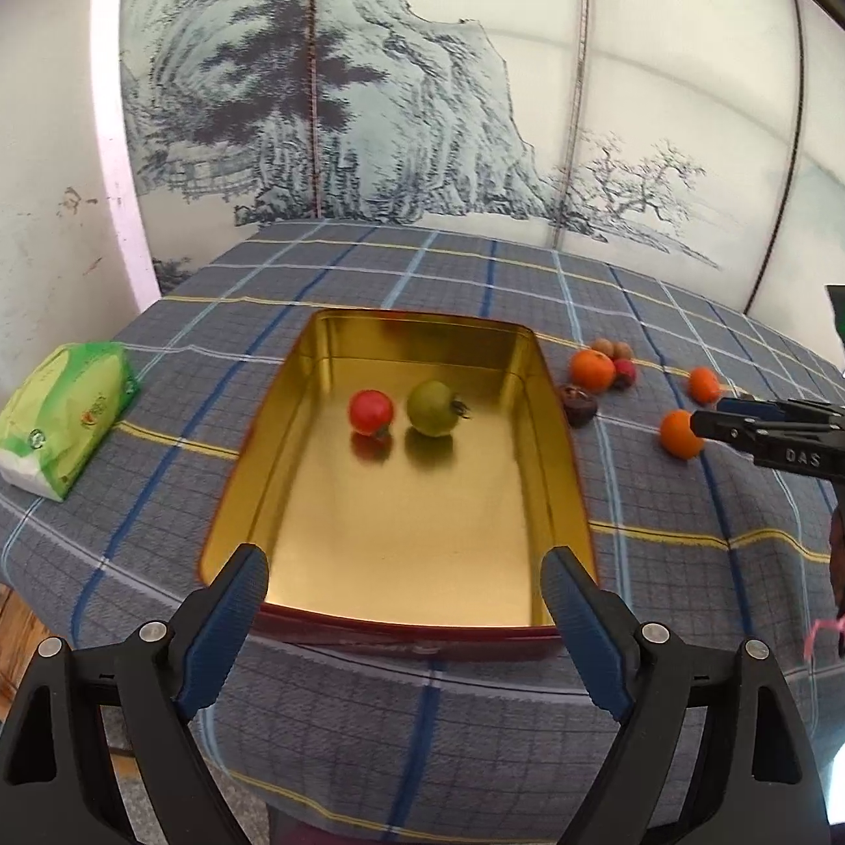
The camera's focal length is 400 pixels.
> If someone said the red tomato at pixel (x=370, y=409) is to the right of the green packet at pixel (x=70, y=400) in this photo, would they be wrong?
no
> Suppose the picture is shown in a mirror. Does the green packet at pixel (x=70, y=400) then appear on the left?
no
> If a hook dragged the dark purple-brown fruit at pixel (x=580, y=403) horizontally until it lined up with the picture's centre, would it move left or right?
left
